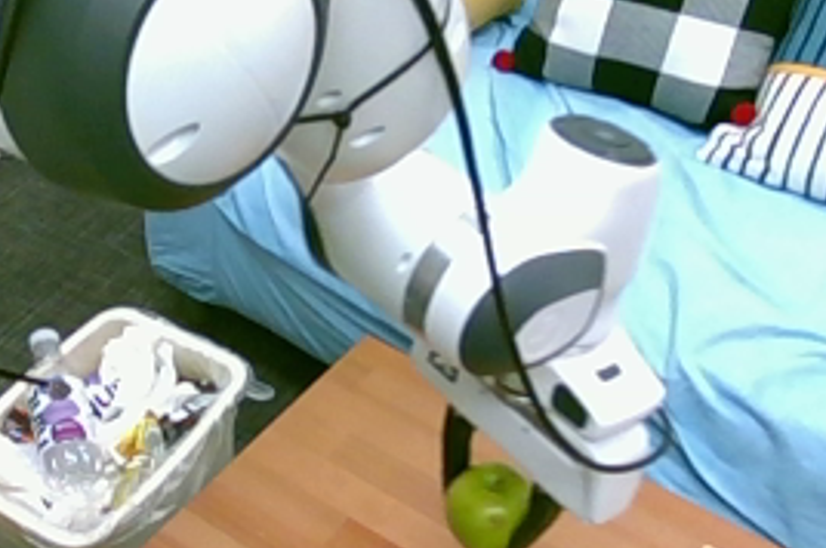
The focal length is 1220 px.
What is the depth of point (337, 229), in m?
0.735
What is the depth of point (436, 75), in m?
0.495
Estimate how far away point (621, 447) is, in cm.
78.1
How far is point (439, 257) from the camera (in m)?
0.689
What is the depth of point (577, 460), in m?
0.812
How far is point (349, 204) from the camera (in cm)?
72.4
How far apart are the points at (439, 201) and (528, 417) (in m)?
0.204
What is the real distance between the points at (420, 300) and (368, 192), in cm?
7.4
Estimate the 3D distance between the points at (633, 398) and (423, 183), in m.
0.197
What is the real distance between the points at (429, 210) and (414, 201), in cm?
1.2
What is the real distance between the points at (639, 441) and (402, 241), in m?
0.217
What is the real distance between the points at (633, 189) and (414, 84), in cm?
26.0
